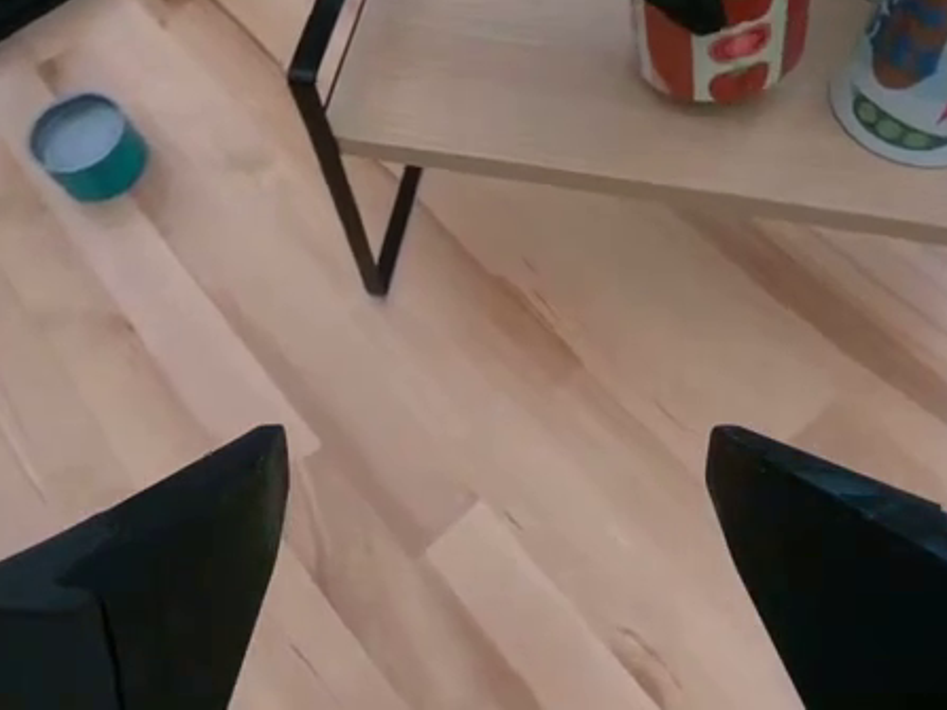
> Is the blue-lidded can less than 8 in away from the gripper tips or not? Yes or no?
no
